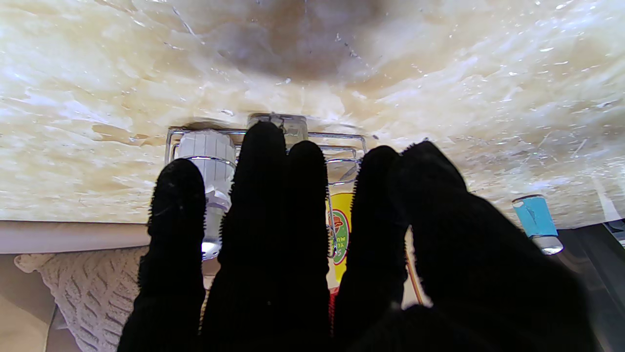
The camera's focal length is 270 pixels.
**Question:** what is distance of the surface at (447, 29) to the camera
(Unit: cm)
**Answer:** 14.5

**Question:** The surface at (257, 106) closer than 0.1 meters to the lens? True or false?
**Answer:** False.

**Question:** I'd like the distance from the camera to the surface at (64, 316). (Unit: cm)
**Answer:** 34.4

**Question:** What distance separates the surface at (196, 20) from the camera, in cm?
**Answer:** 13.1

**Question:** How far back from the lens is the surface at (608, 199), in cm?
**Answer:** 51.9

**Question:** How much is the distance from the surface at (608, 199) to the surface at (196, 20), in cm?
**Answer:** 78.0

